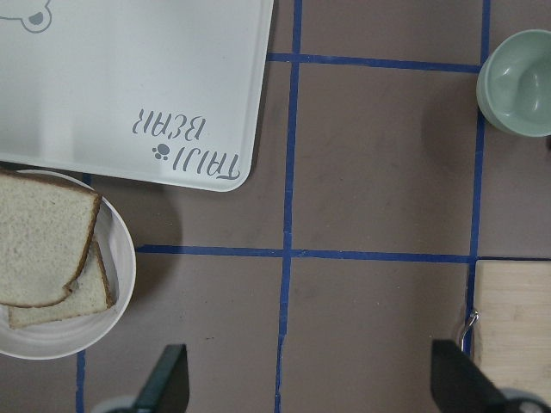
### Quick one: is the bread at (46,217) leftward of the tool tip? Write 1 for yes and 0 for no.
1

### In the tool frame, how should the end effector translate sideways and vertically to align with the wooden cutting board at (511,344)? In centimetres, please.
It's 27.4cm to the right and 14.7cm down.

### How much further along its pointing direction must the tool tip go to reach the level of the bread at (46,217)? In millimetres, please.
Something like 245mm.

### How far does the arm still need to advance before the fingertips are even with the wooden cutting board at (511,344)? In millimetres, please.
315mm.

